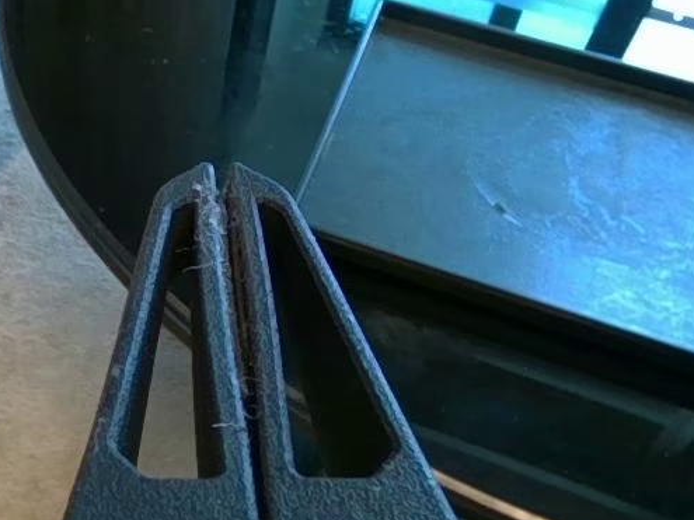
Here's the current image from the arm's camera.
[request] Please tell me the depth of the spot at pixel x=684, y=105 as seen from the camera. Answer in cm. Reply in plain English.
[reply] In camera coordinates, the spot at pixel x=684, y=105 has a depth of 67.3 centimeters.
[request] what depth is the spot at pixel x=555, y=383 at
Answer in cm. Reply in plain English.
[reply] The camera depth at the spot at pixel x=555, y=383 is 49.1 centimeters.
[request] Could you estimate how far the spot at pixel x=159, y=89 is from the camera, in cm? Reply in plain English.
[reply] From the viewpoint of this photo, the spot at pixel x=159, y=89 is 58.2 centimeters away.
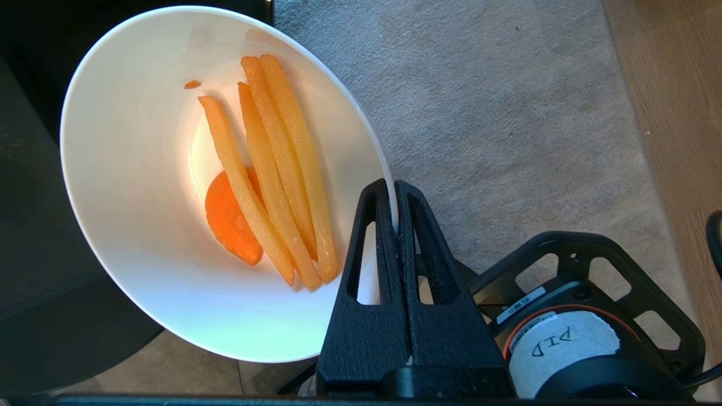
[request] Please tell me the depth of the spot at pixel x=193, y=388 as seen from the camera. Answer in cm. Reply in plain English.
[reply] In camera coordinates, the spot at pixel x=193, y=388 has a depth of 98.3 centimeters.
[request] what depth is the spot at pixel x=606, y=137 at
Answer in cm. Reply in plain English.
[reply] The camera depth at the spot at pixel x=606, y=137 is 69.3 centimeters.
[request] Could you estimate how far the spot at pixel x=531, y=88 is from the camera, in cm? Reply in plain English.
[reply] From the viewpoint of this photo, the spot at pixel x=531, y=88 is 68.9 centimeters away.
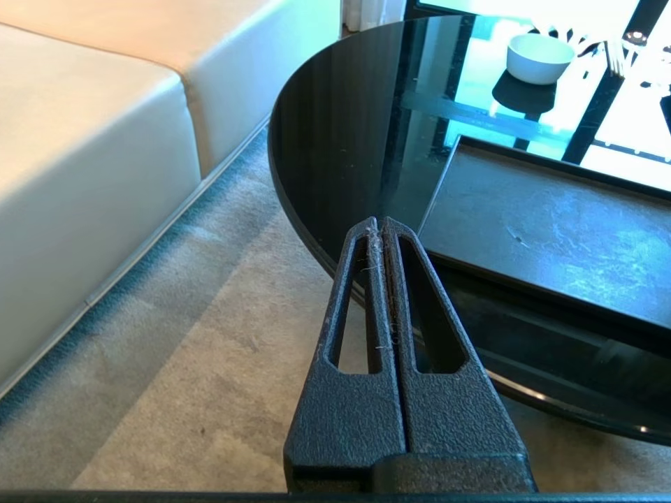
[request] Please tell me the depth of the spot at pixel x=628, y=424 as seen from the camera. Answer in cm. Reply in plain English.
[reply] In camera coordinates, the spot at pixel x=628, y=424 has a depth of 38.6 centimeters.
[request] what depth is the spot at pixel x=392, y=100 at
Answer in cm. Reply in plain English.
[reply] The camera depth at the spot at pixel x=392, y=100 is 75.2 centimeters.
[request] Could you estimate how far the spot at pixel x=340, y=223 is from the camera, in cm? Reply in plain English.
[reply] From the viewpoint of this photo, the spot at pixel x=340, y=223 is 54.0 centimeters away.
